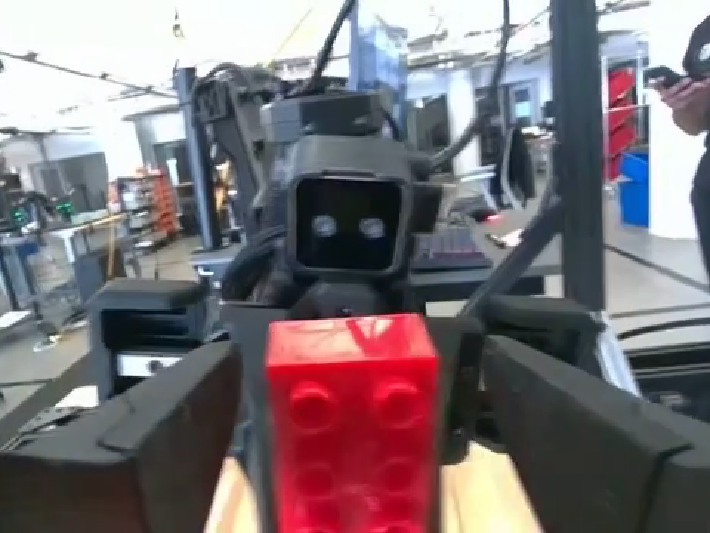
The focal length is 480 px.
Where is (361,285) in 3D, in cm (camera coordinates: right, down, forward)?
(0.2, 0.7, 19.1)

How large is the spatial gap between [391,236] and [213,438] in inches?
4.48

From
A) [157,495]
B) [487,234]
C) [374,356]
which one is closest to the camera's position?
[157,495]

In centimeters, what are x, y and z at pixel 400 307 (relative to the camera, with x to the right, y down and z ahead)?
(1.8, 1.6, 19.4)

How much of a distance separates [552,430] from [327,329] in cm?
4.4

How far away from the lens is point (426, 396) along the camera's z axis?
0.293 ft

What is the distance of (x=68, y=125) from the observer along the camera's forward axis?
457.8 centimetres

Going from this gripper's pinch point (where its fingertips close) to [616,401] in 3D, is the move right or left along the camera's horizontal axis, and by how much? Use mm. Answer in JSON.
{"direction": "right", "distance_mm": 38}

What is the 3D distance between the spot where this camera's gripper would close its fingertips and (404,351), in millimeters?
23

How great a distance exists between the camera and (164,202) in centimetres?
502.6

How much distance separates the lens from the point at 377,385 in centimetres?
8.7

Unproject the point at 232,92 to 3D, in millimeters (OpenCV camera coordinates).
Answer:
(-110, -156, 424)

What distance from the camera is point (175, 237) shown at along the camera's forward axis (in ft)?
17.030

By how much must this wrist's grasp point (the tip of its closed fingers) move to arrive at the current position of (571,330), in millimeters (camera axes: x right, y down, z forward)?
(77, 3, 70)

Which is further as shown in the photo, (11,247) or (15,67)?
(15,67)

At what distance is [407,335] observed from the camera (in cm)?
9.3

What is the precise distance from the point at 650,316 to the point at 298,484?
3151mm

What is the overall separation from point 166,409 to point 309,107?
188mm

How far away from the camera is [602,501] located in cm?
7.1

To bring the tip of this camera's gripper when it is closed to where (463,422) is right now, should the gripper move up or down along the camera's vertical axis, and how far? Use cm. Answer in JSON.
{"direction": "down", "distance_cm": 3.5}

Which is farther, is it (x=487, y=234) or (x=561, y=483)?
(x=487, y=234)

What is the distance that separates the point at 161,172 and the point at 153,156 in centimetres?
18.8

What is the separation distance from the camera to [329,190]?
0.558 feet

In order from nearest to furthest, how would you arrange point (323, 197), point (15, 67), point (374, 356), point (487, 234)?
point (374, 356) → point (323, 197) → point (487, 234) → point (15, 67)

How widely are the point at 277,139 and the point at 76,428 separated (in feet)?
0.633

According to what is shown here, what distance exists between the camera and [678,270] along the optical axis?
3.415 m

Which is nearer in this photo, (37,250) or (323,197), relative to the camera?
(323,197)
